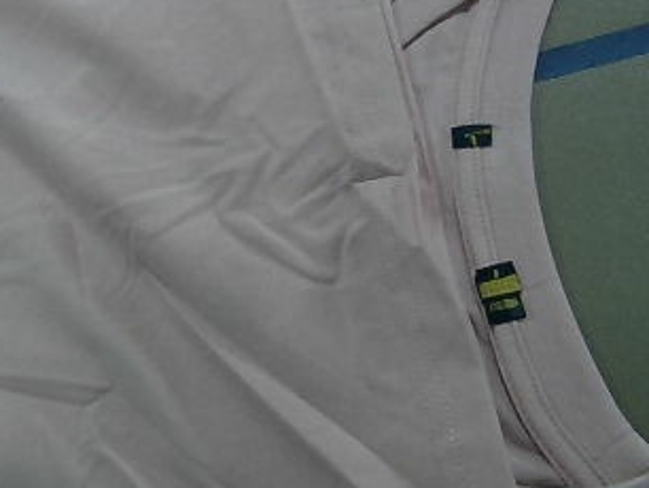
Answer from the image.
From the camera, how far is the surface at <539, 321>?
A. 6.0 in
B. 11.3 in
B. 11.3 in
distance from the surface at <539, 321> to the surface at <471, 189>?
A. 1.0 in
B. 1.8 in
B. 1.8 in
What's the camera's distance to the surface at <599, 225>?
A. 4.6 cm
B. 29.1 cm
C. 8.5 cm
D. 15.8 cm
B. 29.1 cm
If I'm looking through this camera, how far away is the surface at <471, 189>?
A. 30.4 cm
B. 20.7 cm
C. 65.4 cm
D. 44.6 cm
A. 30.4 cm
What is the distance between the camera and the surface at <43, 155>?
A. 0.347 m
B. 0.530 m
A. 0.347 m
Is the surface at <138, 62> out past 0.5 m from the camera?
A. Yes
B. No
B. No
